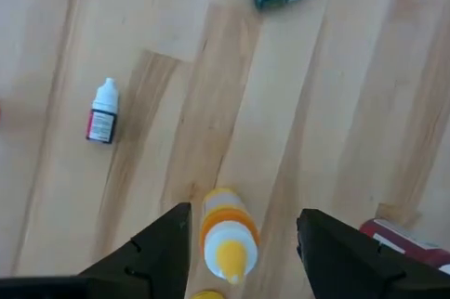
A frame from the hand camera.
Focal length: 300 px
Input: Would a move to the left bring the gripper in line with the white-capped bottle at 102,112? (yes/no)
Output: yes
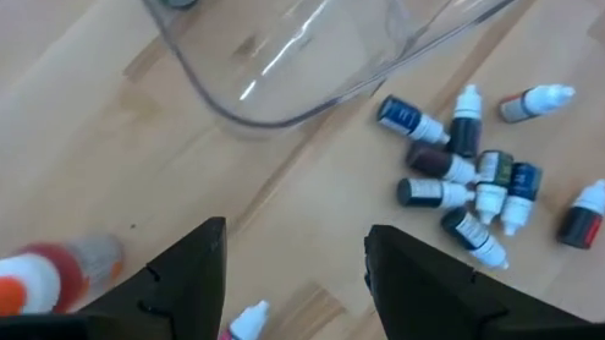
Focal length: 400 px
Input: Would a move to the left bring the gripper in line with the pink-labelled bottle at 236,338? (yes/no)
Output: yes
